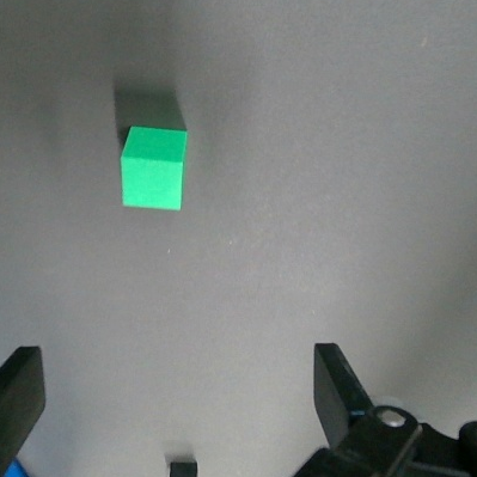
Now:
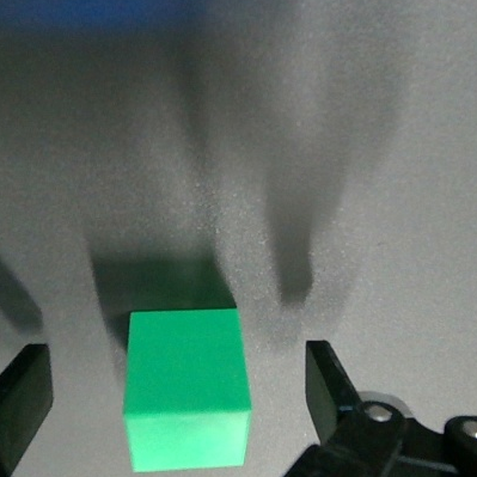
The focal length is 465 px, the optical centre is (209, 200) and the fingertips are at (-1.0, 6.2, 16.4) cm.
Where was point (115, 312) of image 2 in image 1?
[123, 125]
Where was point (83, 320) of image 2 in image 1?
[104, 129]
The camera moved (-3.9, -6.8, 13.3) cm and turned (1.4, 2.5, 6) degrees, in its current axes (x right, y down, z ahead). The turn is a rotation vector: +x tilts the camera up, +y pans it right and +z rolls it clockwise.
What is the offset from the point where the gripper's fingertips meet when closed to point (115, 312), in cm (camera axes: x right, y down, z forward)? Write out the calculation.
In image 1: (123, 125)
Lens distortion: small
With the camera's turn undone = (123, 125) rotated by (-1.4, -2.5, -6) degrees = (95, 146)
Parallax in y = 146 - 312 = -166 px
Pixels from centre = 146 - 200 = -54 px
Depth = (focal length · move down - pixels from centre · move ahead) / parallax = (465 · (-6.8) - (-54) · 13.3) / (-166) = (-3162 - (-718.2)) / (-166) = -2443.8 / (-166) = 14.7 cm
Right of the camera = (x - centre x) · depth / focal length = (115 - 209) · 14.7 / 465 = -3.0 cm
Down from the camera = (y - centre y) · depth / focal length = (312 - 200) · 14.7 / 465 = 3.5 cm
From the fingertips = (right, down, depth) - fingertips = (-3.0, 3.5, 14.7) - (-1.0, 6.2, 16.4) = (-2.0, -2.7, -1.7) cm
Between the fingers? no
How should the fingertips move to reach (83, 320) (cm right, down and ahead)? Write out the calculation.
In image 1: (104, 129)
Lens distortion: small
With the camera's turn undone = (104, 129) rotated by (-1.4, -2.5, -6) degrees = (77, 152)
Parallax in y = 152 - 320 = -168 px
Pixels from centre = 152 - 200 = -48 px
Depth = (focal length · move down - pixels from centre · move ahead) / parallax = (465 · (-6.8) - (-48) · 13.3) / (-168) = (-3162 - (-638.4)) / (-168) = -2523.6 / (-168) = 15.0 cm
Right of the camera = (x - centre x) · depth / focal length = (83 - 209) · 15.0 / 465 = -4.1 cm
Down from the camera = (y - centre y) · depth / focal length = (320 - 200) · 15.0 / 465 = 3.9 cm
From the fingertips = (right, down, depth) - fingertips = (-4.1, 3.9, 15.0) - (-1.0, 6.2, 16.4) = (-3.1, -2.3, -1.4) cm
Between the fingers? no
